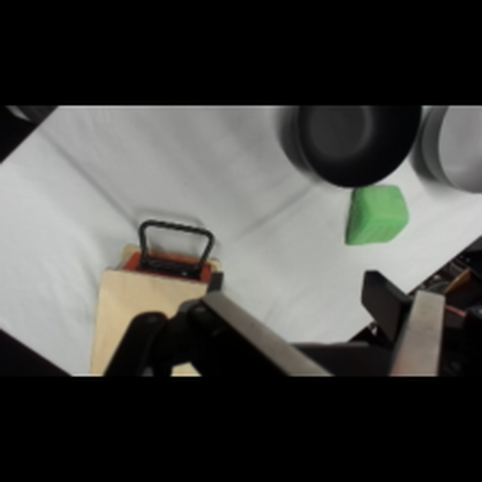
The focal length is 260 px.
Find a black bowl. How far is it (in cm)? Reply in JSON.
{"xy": [347, 147], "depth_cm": 41.3}
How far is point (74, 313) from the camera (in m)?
0.430
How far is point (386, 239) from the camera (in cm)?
44.6
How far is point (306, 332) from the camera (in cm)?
51.2
